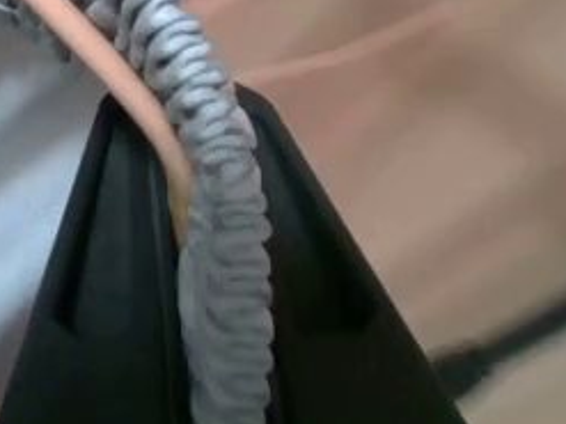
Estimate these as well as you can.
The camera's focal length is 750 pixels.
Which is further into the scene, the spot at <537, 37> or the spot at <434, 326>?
The spot at <434, 326>, it's more distant.
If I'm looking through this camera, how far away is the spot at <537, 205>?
Estimated at 75.9 cm.
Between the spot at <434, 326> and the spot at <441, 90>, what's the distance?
Roughly 29.7 cm in a straight line.
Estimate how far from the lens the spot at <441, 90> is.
I'd say 72.1 cm.
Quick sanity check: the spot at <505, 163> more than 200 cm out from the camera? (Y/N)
N.
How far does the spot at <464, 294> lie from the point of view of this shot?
Maybe 85.5 cm.
